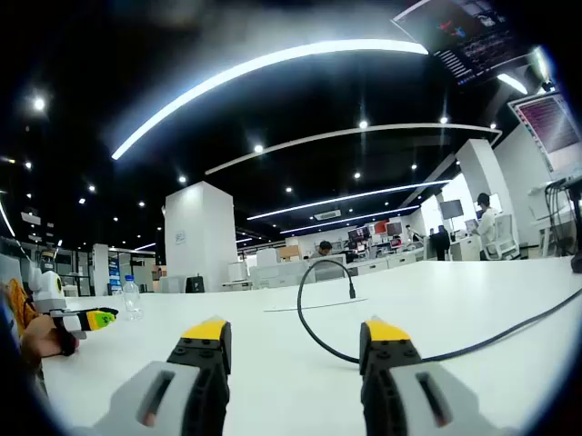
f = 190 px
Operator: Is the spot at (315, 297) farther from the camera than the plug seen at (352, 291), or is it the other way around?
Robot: The spot at (315, 297)
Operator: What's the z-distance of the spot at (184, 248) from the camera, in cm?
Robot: 288.7 cm
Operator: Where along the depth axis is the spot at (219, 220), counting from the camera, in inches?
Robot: 131.7 in
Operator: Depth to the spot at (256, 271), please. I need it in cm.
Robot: 130.2 cm
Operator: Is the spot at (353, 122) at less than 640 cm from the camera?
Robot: Yep
